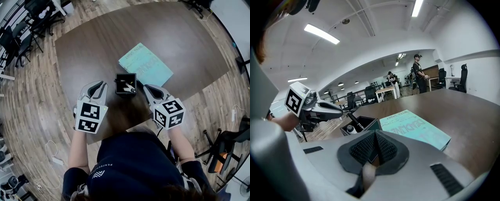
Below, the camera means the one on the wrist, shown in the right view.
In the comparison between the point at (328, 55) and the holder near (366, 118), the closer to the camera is the holder near (366, 118).
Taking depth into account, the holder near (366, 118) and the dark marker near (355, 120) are 0.04 meters apart.
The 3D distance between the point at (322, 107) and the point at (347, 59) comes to 3.34 meters.
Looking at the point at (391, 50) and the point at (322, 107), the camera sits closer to the point at (322, 107).
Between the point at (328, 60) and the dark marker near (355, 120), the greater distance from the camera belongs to the point at (328, 60).
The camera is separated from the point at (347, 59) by 2.49 meters.
